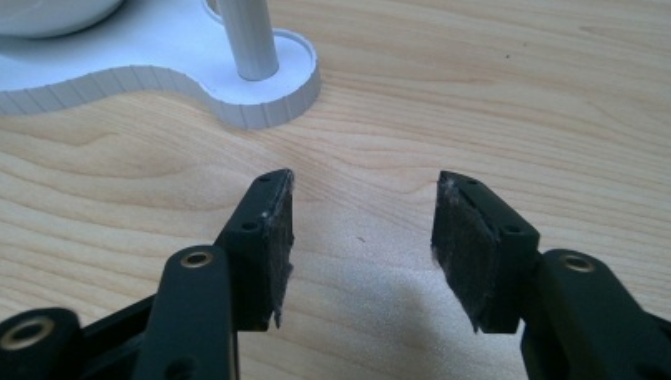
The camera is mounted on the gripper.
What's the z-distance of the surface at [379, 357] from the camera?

11.5 cm

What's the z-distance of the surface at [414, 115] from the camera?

17.2 cm

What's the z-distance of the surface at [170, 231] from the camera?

14.2 cm

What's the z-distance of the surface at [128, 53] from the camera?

18.7 cm

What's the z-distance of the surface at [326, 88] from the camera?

18.4 cm

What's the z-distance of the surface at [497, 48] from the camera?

19.6 cm

